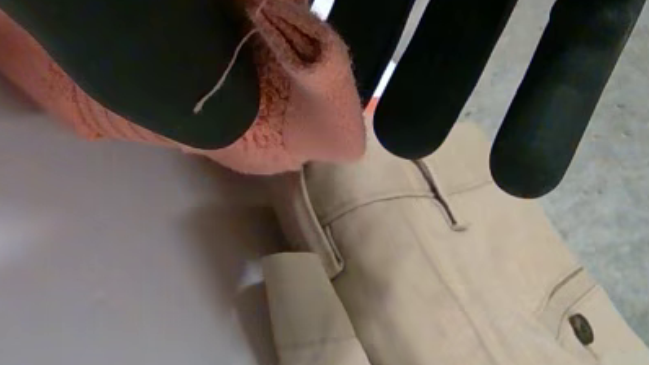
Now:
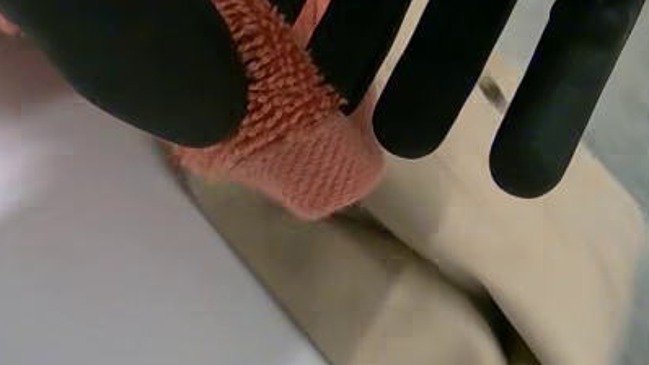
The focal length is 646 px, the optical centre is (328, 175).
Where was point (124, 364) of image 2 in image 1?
out of view
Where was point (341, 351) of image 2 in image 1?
out of view
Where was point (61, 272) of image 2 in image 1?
out of view
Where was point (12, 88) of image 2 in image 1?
out of view
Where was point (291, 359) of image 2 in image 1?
out of view
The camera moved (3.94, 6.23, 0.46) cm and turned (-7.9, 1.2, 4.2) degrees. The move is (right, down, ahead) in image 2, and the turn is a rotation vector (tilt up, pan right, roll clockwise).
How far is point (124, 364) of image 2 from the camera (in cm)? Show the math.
In image 1: out of view, so can't triangulate
Depth by eye ≈ 16.0 cm
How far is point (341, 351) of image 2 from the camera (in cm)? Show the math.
In image 1: out of view, so can't triangulate
Depth by eye ≈ 20.1 cm
